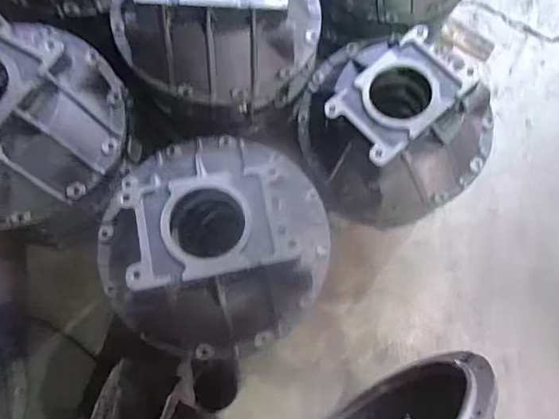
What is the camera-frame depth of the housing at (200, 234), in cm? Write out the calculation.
Opposite edges: (97, 247), (331, 247)
True span parallel to the image plane ≈ 38.5 cm
Apparent span = 331 − 97 = 234 px
Focal length ≈ 470 px
Distance from the camera = focal length × true span / apparent span = 470 × 38.5 / 234 = 77.3 cm
